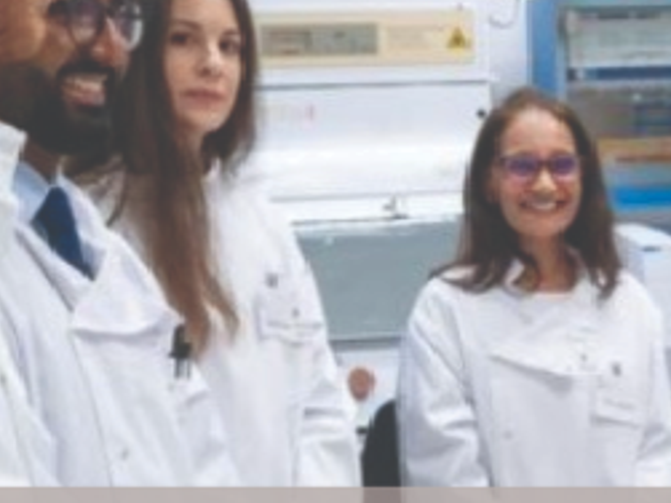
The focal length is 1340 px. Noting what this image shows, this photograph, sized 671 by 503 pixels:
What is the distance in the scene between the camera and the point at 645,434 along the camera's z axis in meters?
1.82

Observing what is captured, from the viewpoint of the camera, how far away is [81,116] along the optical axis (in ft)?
4.40

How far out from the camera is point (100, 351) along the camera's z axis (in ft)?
3.85

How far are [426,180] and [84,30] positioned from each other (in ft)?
3.94

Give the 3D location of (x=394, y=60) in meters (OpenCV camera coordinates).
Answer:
(0.11, -0.35, 2.44)

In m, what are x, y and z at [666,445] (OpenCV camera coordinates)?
(0.46, 0.27, 1.82)

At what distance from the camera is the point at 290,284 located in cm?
161

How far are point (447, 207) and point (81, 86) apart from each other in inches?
47.5

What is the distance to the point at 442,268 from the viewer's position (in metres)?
1.89

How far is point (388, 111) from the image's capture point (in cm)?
246

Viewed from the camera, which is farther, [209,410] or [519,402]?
[519,402]

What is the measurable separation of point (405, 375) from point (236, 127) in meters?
0.46

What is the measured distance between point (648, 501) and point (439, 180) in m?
0.99

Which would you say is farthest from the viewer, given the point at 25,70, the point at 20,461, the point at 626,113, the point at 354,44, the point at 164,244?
the point at 626,113

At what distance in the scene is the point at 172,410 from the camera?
1.24 m

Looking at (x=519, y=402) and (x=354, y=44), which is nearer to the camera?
(x=519, y=402)

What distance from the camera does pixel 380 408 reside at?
2156 millimetres

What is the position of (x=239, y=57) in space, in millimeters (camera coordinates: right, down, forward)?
(-109, -223, 1569)

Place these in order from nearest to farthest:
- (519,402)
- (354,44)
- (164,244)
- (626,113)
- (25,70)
(25,70)
(164,244)
(519,402)
(354,44)
(626,113)

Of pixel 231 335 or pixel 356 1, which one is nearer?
pixel 231 335

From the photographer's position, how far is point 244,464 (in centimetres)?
151

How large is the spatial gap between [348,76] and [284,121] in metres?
0.14

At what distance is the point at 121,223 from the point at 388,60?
1057 mm
